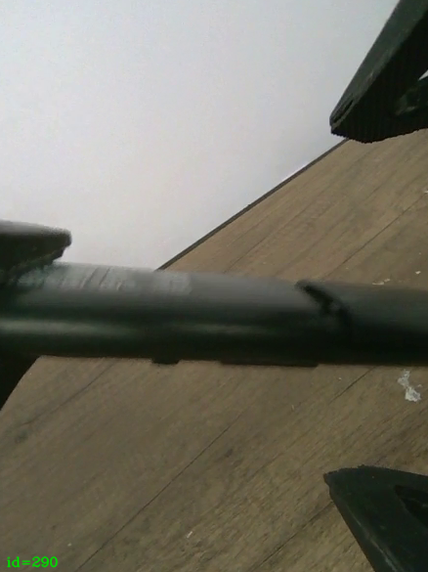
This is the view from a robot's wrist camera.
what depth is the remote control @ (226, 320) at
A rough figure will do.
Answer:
~7 centimetres
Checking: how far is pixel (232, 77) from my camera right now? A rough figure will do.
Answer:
~45 centimetres
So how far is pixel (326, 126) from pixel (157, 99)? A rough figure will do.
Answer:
~26 centimetres
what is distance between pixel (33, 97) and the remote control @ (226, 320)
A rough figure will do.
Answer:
~37 centimetres
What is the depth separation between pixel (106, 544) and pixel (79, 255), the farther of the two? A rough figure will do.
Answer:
~20 centimetres
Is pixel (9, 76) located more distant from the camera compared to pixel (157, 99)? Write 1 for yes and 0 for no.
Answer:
0
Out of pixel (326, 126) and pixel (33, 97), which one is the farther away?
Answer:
Pixel (326, 126)
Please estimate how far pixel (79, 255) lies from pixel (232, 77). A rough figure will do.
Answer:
~27 centimetres
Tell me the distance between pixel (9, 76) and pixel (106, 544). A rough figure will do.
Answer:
~37 centimetres
